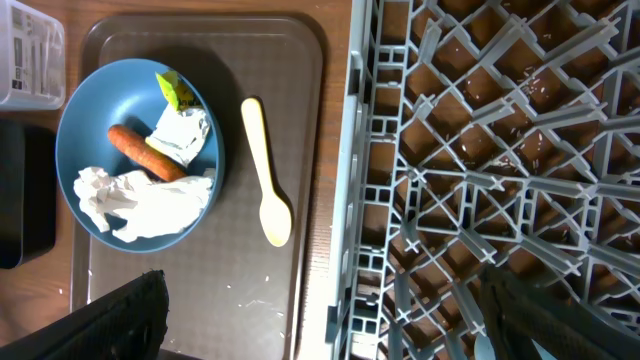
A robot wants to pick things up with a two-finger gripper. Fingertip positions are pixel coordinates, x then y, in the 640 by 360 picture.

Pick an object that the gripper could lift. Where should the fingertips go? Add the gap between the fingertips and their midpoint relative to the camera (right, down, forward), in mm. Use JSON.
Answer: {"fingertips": [[485, 200], [487, 161]], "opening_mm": 35, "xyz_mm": [152, 3, 290]}

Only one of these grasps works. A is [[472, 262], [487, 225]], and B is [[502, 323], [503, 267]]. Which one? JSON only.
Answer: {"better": "A", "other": "misses"}

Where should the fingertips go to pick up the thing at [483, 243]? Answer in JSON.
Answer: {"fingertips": [[459, 255], [487, 225]]}

